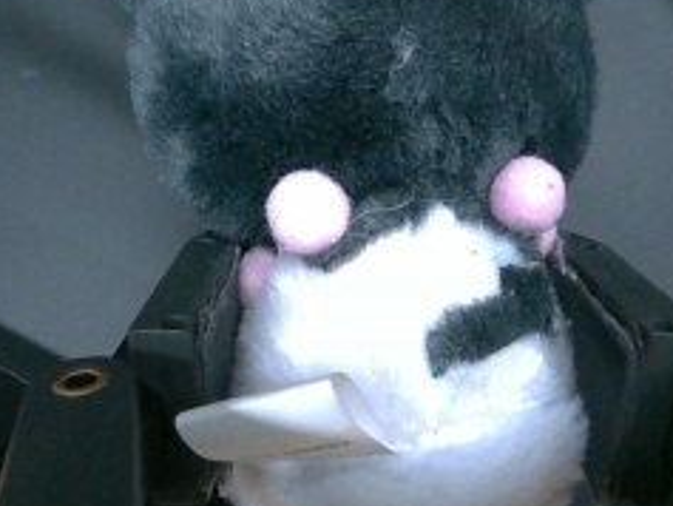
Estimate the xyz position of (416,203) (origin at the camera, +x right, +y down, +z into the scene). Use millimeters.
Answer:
(9, -5, 68)

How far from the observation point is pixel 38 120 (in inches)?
5.03

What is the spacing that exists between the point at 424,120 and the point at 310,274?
2.1 centimetres

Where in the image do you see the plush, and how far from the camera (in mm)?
(384, 268), 66 mm

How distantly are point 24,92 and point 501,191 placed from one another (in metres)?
0.106

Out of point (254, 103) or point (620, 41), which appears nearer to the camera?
point (254, 103)

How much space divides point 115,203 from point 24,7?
0.046 meters

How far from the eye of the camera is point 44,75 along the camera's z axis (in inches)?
5.05

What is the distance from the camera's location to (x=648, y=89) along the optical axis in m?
0.128

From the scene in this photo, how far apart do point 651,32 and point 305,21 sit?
95mm

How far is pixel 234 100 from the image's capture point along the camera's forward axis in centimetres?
7.0

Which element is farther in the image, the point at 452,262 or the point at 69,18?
the point at 69,18

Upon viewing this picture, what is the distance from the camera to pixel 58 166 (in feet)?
0.418

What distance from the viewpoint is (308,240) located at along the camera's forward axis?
0.067 m

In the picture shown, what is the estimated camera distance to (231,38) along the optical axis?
0.228 feet

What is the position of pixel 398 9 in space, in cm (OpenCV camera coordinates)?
(0.7, -2.7, 6.7)

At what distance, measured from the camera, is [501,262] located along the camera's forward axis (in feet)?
0.219

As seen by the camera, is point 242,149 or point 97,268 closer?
point 242,149
